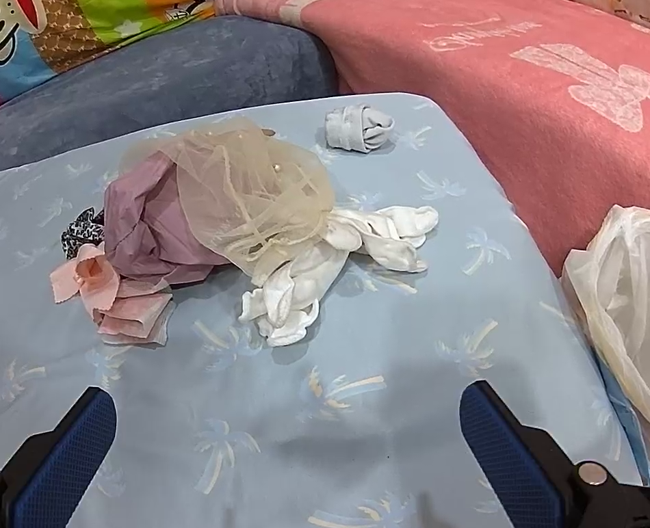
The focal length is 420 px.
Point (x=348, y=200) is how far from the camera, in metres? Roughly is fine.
0.38
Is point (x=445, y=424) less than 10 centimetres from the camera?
no
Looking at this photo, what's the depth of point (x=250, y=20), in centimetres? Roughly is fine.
86
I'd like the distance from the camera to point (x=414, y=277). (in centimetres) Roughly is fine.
31
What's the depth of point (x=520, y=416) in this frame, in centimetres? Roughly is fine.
23
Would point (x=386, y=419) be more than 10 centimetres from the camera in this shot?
yes
